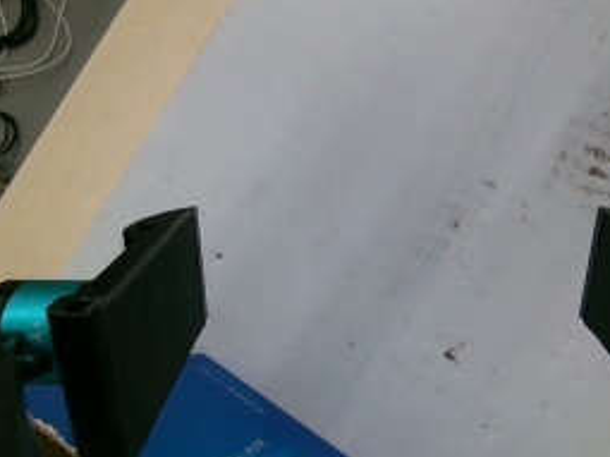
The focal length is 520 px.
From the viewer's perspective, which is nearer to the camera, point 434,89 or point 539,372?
point 539,372

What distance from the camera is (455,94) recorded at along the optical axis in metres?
0.313

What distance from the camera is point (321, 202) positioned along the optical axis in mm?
326

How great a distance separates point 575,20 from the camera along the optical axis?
0.301 meters

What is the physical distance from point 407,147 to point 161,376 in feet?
0.836

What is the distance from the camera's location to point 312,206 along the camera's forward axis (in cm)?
32.7

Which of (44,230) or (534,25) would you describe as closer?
(534,25)

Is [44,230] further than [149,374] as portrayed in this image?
Yes

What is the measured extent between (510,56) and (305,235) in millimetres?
168

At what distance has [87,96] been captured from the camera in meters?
0.406

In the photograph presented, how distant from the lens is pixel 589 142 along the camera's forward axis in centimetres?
28.9

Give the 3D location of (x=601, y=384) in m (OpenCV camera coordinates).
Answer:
(0.163, 0.085, 0.270)

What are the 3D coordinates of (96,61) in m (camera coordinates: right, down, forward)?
(-0.157, -0.128, 0.409)

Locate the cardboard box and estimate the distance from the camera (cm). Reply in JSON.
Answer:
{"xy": [249, 453], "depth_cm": 24.0}

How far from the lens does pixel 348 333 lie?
31.0 cm

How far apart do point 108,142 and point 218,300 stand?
0.502ft

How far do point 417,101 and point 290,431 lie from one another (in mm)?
209

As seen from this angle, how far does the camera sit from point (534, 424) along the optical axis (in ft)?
0.907
